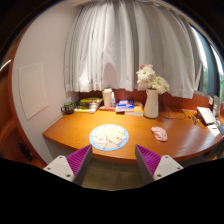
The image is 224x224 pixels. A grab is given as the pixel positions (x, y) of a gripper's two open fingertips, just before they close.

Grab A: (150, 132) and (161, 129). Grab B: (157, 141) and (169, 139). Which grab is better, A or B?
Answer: A

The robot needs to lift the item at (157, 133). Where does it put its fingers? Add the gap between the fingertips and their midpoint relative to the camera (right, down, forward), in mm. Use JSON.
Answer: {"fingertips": [[156, 139], [167, 135]], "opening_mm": 85, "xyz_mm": [278, 143, 415]}

